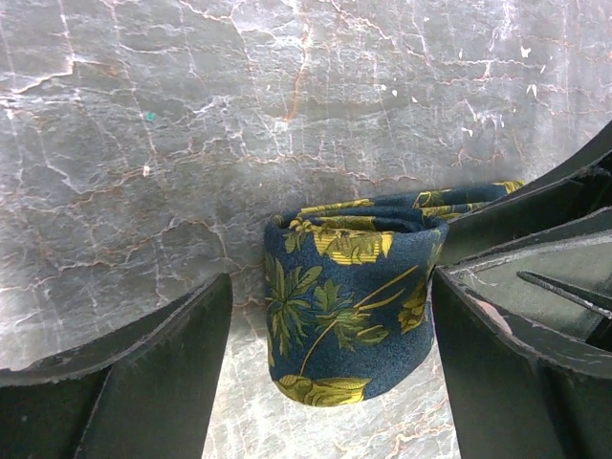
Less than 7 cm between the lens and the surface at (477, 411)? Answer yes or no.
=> no
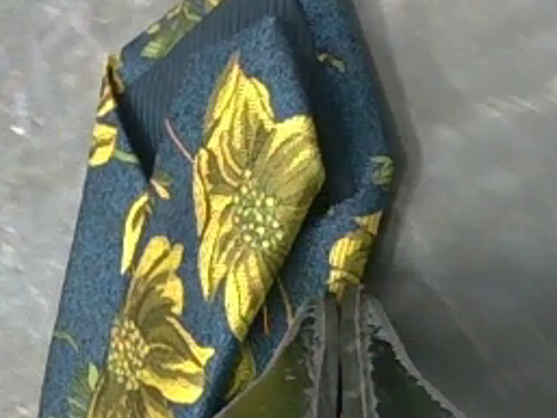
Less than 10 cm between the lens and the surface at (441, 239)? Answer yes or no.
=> no
